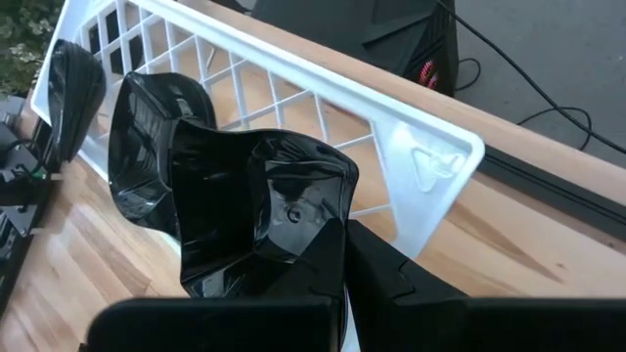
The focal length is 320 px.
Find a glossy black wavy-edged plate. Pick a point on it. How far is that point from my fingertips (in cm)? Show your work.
Where the fingertips would meet: at (343, 231), depth ≈ 10.9 cm
Glossy black wavy-edged plate: at (76, 78), depth ≈ 24.8 cm
Forward = object depth − fingertip depth = 24.8 − 10.9 = 13.9 cm
Right of the fingertips ≈ -19.6 cm
Down from the fingertips ≈ -9.6 cm
Straight-line distance = √(forward² + right² + down²) = √(13.9² + (-19.6)² + (-9.6)²) = 25.9 cm
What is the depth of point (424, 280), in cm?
6.5
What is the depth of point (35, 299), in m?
0.553
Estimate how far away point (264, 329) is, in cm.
3.6
